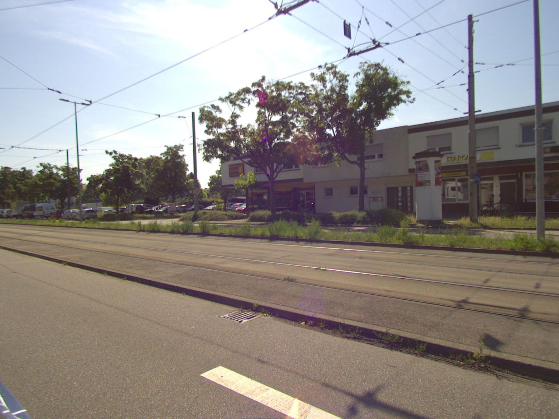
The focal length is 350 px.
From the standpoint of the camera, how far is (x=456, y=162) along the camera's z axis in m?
25.6

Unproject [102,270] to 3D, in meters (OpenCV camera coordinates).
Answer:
(-4.39, 1.47, 8.50)

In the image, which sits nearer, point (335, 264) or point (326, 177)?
point (335, 264)

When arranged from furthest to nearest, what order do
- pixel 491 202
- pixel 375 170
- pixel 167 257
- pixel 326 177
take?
pixel 326 177 > pixel 375 170 > pixel 491 202 > pixel 167 257

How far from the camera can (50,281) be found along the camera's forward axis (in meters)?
7.71

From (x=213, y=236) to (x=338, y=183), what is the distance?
2004cm

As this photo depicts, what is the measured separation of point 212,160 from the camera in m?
27.1

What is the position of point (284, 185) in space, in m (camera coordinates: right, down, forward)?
(0.56, -2.53, 38.14)

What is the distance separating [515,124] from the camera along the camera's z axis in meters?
23.3

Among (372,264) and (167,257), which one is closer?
(372,264)

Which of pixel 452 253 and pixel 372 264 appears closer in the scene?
pixel 372 264

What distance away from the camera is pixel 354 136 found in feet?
72.5

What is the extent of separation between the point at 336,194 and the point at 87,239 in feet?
74.6

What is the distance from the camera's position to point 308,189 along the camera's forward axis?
120 ft

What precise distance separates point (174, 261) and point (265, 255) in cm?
257

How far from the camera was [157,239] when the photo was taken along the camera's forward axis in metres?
16.6

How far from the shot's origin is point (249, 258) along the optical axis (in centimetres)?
966

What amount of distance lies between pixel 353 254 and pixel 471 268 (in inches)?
118

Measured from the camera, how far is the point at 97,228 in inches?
953

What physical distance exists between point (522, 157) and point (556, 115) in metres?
2.92

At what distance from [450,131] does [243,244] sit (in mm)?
19973

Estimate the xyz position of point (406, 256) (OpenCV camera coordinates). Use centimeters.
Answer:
(333, 119, 925)

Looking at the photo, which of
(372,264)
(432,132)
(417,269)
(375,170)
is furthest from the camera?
(375,170)
